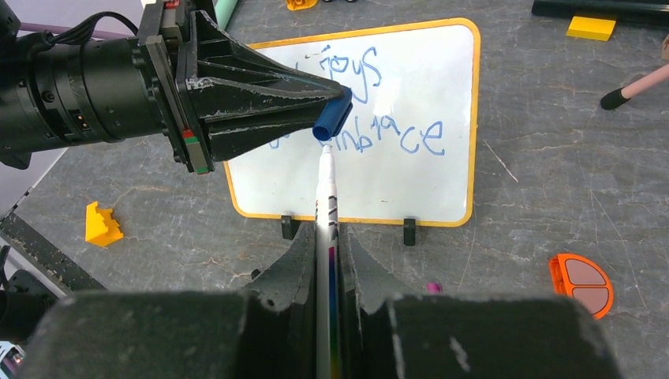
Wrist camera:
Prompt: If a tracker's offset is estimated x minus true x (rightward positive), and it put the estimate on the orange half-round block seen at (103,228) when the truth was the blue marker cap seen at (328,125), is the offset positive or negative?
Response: negative

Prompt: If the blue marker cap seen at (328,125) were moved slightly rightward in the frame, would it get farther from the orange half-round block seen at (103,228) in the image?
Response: yes

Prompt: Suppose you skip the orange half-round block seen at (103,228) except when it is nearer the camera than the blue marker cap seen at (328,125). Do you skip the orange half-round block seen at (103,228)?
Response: yes

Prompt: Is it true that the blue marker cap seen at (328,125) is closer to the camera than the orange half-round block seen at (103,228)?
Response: yes

